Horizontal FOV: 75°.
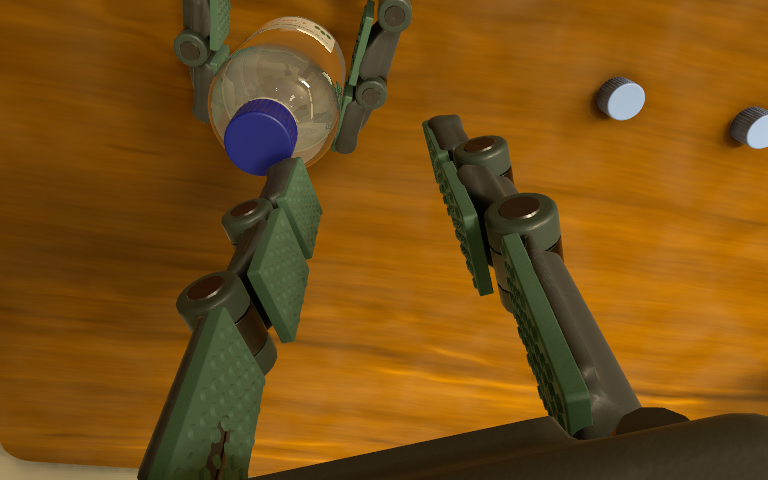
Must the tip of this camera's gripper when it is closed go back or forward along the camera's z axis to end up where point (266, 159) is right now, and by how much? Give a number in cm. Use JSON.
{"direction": "forward", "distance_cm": 3.5}

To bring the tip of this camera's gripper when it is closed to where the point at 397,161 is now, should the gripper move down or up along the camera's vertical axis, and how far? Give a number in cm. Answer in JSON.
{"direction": "up", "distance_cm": 4.0}

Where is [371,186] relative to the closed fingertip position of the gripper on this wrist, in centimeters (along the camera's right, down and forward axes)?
(-0.5, -2.3, 19.7)

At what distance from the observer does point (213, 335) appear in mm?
104

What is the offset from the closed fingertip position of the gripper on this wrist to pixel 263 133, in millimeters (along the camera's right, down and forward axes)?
(-43, -26, 29)

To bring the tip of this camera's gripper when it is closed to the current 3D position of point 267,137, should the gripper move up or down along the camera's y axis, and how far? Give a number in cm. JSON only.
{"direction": "up", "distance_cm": 2.5}

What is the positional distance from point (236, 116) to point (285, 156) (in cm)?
2.4

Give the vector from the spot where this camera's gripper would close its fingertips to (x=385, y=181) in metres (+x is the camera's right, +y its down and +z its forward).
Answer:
(0.006, -0.027, 0.195)

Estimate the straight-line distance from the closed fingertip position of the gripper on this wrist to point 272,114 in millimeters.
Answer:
59

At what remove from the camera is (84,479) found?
0.510m

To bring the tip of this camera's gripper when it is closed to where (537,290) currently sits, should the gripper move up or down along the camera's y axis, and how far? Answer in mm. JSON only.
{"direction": "down", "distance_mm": 25}

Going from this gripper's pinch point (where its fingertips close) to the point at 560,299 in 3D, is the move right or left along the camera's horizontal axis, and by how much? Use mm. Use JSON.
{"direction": "right", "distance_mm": 34}

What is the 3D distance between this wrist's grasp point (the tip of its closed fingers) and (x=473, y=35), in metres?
0.194

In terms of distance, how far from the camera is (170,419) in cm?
8.7

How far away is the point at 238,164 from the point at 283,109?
30mm

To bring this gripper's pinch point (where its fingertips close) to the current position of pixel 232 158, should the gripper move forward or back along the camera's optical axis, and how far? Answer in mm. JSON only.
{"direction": "forward", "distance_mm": 34}

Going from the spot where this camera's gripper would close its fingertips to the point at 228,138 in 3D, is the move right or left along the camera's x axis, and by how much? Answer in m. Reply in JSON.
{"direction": "left", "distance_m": 0.057}

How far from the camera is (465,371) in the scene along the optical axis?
466 millimetres

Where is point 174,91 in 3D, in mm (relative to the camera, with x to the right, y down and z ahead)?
(-136, -96, 327)

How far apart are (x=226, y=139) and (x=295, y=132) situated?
28mm
